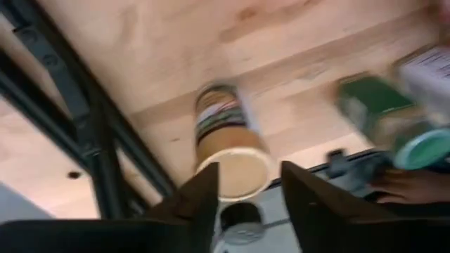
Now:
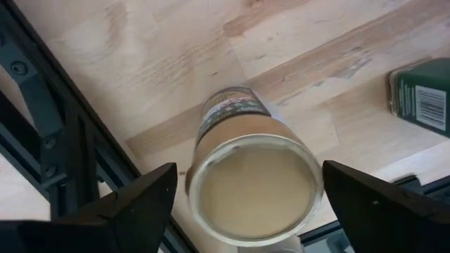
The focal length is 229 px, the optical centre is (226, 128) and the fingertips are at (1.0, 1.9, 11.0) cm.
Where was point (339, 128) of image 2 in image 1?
[296, 116]
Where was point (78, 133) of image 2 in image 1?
[101, 115]
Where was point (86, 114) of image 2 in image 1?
[102, 96]
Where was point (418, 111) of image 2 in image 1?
[350, 113]
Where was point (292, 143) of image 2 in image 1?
[259, 151]
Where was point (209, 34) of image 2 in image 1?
[207, 38]
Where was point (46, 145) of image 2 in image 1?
[79, 125]
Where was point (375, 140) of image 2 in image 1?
[321, 125]
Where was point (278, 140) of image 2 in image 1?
[250, 150]
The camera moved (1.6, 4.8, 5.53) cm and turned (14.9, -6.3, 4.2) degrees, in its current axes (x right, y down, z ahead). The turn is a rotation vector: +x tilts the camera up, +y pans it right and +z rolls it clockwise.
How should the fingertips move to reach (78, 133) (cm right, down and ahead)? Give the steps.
In image 1: (101, 115)
Lens distortion: small
Corrected for the turn = (101, 115) rotated by (-14.9, 6.3, -4.2) degrees = (131, 182)
Disparity in x = 131 - 78 = 53 px
Pixels from centre = 131 - 226 = -95 px
Depth = (focal length * move right - pixels from centre * move ahead) / disparity = (229 * 1.6 - (-95) * 5.53) / 53 = (366.4 - (-525.35)) / 53 = 891.75 / 53 = 16.8 cm
Right of the camera = (x - centre x) * depth / focal length = (78 - 226) * 16.8 / 229 = -10.9 cm
Down from the camera = (y - centre y) * depth / focal length = (133 - 128) * 16.8 / 229 = 0.4 cm
Offset = (right, down, depth) - fingertips = (-10.9, 0.4, 16.8) - (1.0, 1.9, 11.0) = (-11.9, -1.5, 5.8) cm
Between the fingers? no
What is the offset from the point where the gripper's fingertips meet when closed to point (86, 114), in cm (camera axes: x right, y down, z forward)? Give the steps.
In image 1: (102, 96)
Lens distortion: small
Corrected for the turn = (102, 96) rotated by (-14.9, 6.3, -4.2) degrees = (133, 164)
Disparity in y = 164 - 114 = 50 px
Pixels from centre = 164 - 128 = 36 px
Depth = (focal length * move down - pixels from centre * move ahead) / disparity = (229 * 4.8 - 36 * 5.53) / 50 = (1099.2 - 199.08) / 50 = 900.12 / 50 = 18.0 cm
Right of the camera = (x - centre x) * depth / focal length = (86 - 226) * 18.0 / 229 = -11.0 cm
Down from the camera = (y - centre y) * depth / focal length = (114 - 128) * 18.0 / 229 = -1.1 cm
Offset = (right, down, depth) - fingertips = (-11.0, -1.1, 18.0) - (1.0, 1.9, 11.0) = (-12.0, -3.0, 7.0) cm
Between the fingers? no
